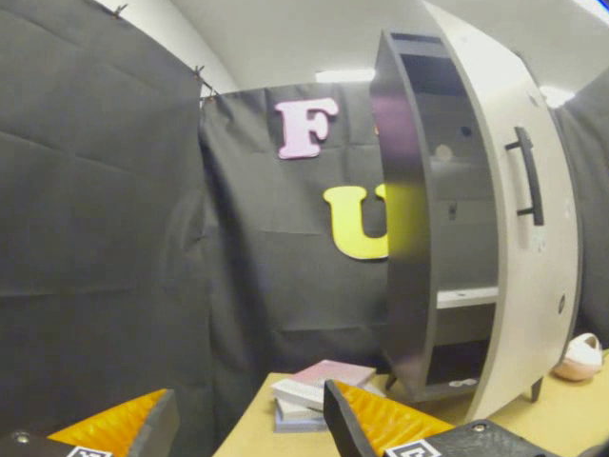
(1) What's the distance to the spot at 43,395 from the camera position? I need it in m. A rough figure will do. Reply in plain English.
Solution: About 0.41 m.
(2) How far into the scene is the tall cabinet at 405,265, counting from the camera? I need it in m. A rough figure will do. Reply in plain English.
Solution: I'd estimate 0.68 m.
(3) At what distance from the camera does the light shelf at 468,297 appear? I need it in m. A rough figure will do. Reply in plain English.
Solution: Roughly 0.51 m.
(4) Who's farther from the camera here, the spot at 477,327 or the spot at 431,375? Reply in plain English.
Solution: Farther: the spot at 477,327
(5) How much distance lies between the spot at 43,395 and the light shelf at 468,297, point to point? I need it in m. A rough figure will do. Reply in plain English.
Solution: I'd say 0.95 m.
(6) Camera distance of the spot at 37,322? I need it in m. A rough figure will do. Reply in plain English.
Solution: 0.46 m or so.
